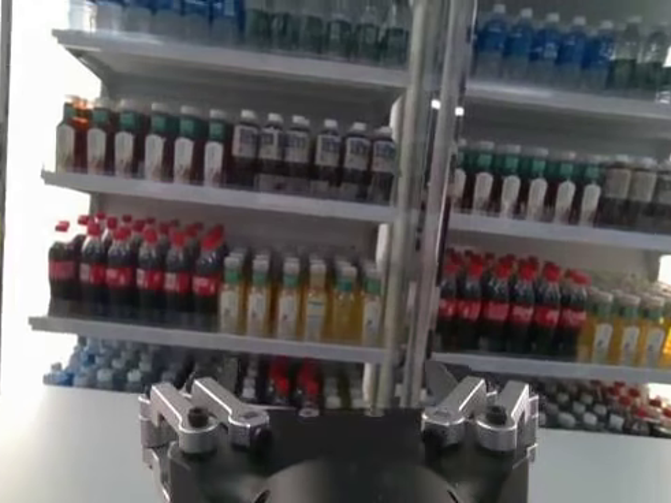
| distance from camera to the spot at pixel <625, 420> | 1.23 metres |
| camera range to the spot at pixel <595, 159> | 1.23 metres |
| nearest pick (the spot at pixel <44, 100>, the spot at pixel <586, 409>) | the spot at pixel <586, 409> |
